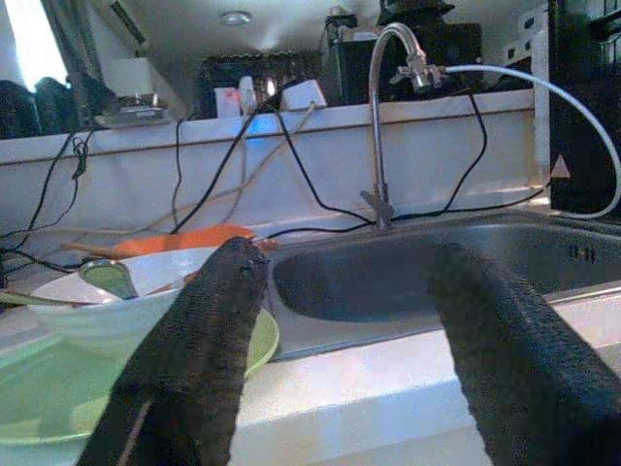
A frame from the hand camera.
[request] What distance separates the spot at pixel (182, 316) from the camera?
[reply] approximately 7.0 centimetres
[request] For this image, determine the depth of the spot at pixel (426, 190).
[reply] approximately 80.5 centimetres
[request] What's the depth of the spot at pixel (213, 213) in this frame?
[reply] approximately 72.0 centimetres
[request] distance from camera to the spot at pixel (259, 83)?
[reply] approximately 74.6 centimetres
